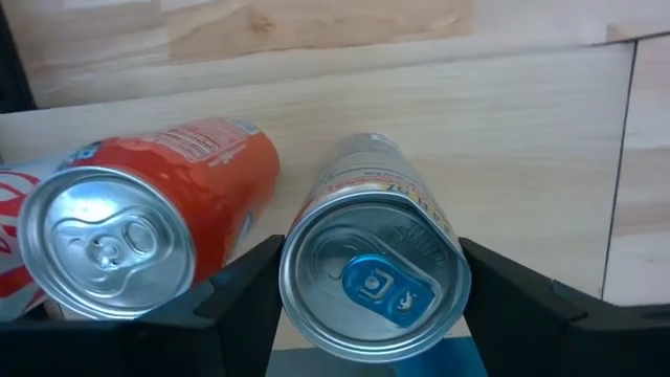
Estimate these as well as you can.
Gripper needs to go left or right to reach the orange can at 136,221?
Left

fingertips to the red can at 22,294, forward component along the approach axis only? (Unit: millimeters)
About 15 millimeters

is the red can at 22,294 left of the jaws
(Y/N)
Y

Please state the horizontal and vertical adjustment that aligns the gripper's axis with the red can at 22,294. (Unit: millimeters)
Left by 136 millimeters, down by 29 millimeters

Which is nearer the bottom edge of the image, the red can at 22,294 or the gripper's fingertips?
The red can at 22,294

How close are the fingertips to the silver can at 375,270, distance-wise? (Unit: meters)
About 0.018 meters

